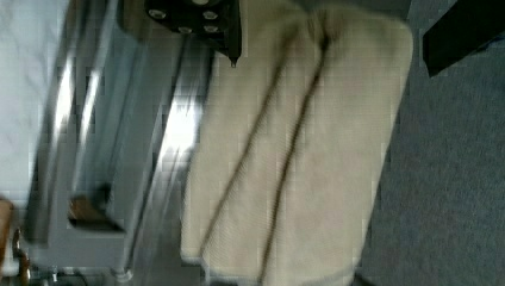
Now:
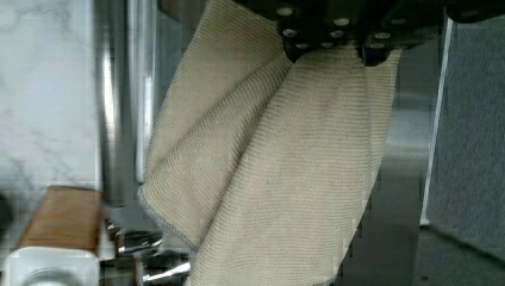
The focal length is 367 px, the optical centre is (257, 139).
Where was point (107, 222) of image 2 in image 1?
[15, 241]
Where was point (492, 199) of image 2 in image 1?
[391, 245]
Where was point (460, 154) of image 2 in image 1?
hidden
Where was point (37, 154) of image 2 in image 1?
out of view
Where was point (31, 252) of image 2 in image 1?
out of view
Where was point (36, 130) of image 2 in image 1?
out of view
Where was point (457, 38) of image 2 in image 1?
hidden
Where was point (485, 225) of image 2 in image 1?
[383, 268]
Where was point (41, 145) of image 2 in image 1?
out of view
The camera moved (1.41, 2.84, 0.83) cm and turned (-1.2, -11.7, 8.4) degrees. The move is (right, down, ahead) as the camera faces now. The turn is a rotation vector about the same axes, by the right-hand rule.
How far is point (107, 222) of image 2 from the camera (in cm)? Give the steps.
In image 1: (15, 241)
Lens distortion: small
Corrected for the turn = (15, 241) rotated by (1.2, 11.7, -8.4) degrees = (126, 249)
Shift in y = 249 - 222 = 27 px
Pixels from centre = 249 - 139 = 110 px
Depth = (focal length * move down - pixels from centre * move ahead) / shift = (367 * 2.84 - 110 * 0.83) / 27 = (1042.28 - 91.3) / 27 = 950.98 / 27 = 35.2 cm
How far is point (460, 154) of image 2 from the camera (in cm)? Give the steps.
In image 1: hidden, so can't triangulate
Depth: about 51.9 cm
